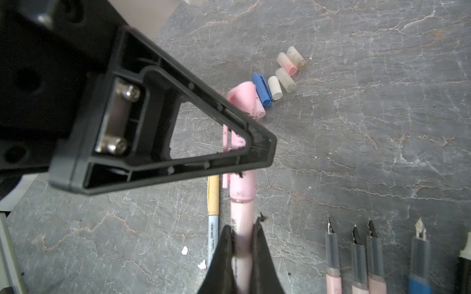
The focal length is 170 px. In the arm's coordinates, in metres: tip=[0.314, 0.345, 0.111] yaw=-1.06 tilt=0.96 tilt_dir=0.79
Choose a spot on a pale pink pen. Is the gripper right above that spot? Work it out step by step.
Pale pink pen: at (241, 218)
Spot straight below the gripper: (274, 232)
Offset right in the picture: about 0.005 m (measured parallel to the ground, though from here the point appears left of the landing spot)
Offset up in the picture: about 0.009 m
Picture right, in the arm's axes = (cos(yaw), sin(yaw)) = (cos(-1.06), sin(-1.06)) = (0.489, -0.872)
Picture up, in the arm's axes = (-sin(yaw), cos(yaw)) = (0.872, 0.489)
Move = offset right * picture right + offset up * picture up = 0.005 * (0.489, -0.872) + 0.009 * (0.872, 0.489) = (0.010, 0.000) m
New position = tip + move = (0.314, 0.345) + (0.010, 0.000) = (0.324, 0.345) m
Length of the move = sqrt(0.010^2 + 0.000^2) = 0.010 m
Lined up (within 0.02 m)? 0.010 < 0.02, so yes
